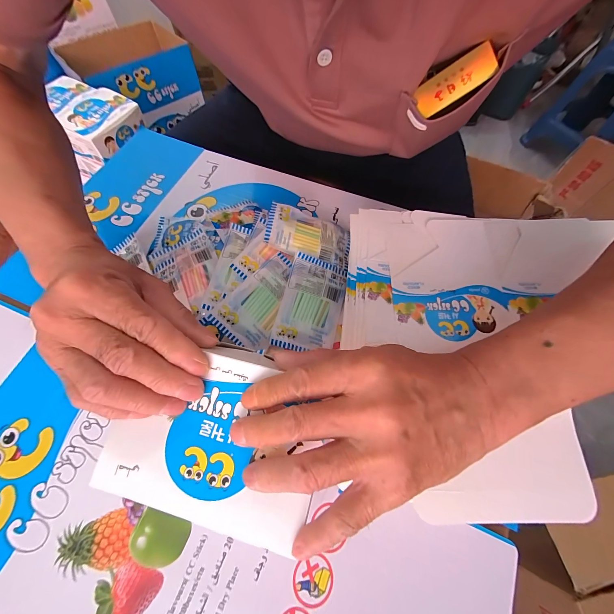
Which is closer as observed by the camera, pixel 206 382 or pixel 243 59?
pixel 206 382

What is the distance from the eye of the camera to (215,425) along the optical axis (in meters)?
0.18

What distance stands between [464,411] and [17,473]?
369mm

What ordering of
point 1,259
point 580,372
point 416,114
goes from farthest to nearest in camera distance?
point 1,259
point 416,114
point 580,372

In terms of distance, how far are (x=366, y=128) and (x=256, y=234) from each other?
0.15m

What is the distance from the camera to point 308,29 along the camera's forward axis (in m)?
0.18

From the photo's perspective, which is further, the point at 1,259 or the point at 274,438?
the point at 1,259

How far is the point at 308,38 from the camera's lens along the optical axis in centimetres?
18.9

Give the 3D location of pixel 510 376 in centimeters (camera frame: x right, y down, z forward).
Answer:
(11.7, 4.0, 15.3)

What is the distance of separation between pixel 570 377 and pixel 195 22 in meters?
0.33

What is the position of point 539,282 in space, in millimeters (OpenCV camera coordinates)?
(219, -23, 250)

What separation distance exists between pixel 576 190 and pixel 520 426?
1003 mm

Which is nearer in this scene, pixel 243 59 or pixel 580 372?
pixel 580 372

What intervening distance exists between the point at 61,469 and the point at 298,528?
22.8 centimetres

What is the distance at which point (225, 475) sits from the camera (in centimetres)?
17.1

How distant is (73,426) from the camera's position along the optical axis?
0.822 ft

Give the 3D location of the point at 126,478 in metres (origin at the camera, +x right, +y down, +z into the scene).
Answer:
(-0.117, 0.111, 0.172)

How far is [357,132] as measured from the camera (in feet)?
0.86

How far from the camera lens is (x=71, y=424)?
0.25m

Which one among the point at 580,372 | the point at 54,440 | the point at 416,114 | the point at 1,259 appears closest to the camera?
the point at 580,372

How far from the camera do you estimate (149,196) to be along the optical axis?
35.9cm

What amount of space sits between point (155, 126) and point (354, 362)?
1009 mm

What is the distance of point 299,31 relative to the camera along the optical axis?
19.7 cm
